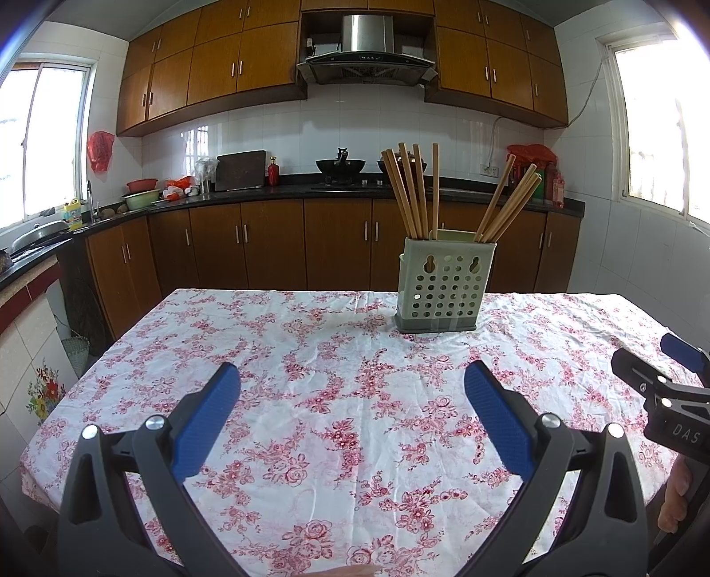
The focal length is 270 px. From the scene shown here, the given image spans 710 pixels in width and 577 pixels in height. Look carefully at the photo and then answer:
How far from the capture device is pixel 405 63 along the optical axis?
119.6 centimetres

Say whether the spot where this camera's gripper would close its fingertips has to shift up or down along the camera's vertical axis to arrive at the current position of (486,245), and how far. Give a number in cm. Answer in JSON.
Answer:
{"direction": "up", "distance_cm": 9.6}

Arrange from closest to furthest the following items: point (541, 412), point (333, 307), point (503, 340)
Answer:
1. point (541, 412)
2. point (503, 340)
3. point (333, 307)

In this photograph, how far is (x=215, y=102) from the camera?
1388mm

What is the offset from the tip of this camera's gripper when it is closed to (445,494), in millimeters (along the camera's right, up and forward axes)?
(75, -130, 35)

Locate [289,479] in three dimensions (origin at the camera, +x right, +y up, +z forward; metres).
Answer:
(-0.052, -0.156, 0.181)

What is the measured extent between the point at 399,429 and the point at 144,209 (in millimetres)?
2063

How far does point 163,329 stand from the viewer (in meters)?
0.371

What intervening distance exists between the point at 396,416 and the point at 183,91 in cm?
221.9

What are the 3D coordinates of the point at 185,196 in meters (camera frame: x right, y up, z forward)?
(-1.335, 0.739, 1.780)

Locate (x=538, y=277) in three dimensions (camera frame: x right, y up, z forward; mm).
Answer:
(1289, 85, 1590)

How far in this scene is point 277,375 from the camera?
303mm

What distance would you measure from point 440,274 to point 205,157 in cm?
218.6

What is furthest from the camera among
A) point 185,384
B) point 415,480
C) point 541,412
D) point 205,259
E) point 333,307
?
point 205,259

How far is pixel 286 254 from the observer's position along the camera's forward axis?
1.541 meters

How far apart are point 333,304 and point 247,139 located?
1.926 metres

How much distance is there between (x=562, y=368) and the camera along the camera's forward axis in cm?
29.1

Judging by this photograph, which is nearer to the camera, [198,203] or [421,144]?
[198,203]

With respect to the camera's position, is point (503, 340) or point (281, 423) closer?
point (281, 423)

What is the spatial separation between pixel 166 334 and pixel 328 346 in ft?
0.869

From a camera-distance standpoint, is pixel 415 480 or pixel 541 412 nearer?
pixel 415 480

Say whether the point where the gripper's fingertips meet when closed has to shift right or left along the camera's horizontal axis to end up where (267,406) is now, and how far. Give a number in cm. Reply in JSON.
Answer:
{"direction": "left", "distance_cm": 8.9}

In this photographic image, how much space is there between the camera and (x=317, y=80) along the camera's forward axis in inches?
59.70

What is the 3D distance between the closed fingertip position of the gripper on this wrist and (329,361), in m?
0.211

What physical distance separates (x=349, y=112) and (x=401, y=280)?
6.038 feet

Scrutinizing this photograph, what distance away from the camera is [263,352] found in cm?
34.1

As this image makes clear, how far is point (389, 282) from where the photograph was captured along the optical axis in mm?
1615
